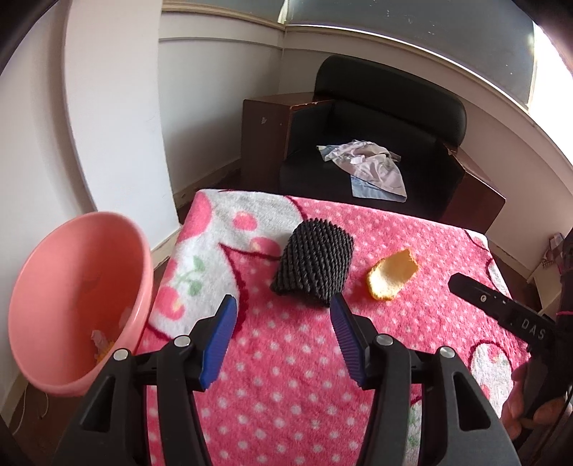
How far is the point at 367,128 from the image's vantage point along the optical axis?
2.952ft

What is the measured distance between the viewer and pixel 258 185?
0.83 meters

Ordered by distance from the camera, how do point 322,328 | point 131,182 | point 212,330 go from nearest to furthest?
point 212,330 < point 322,328 < point 131,182

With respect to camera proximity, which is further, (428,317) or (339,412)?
(428,317)

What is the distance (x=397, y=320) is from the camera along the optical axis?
0.20 meters

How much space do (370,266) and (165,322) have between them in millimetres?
222

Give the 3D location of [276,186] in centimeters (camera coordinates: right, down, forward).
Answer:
(-3.3, -20.6, 79.2)

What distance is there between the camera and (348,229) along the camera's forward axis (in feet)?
0.91

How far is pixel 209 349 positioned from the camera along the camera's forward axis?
0.07 m

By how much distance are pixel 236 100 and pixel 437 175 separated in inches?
42.06

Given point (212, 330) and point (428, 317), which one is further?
point (428, 317)

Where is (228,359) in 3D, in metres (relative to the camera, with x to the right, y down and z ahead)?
(-0.046, 0.094, 0.157)

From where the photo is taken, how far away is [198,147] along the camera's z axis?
3.244ft

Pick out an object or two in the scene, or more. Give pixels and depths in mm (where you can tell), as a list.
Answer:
- pink dotted blanket (294, 358): 165 mm
- pink bin (77, 301)
- orange peel (392, 274): 229 mm
- black armchair (391, 122): 852 mm

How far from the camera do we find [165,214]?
721mm

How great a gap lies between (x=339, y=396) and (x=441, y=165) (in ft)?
2.84

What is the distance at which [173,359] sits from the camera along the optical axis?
0.06m

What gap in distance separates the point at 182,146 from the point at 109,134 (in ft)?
1.76
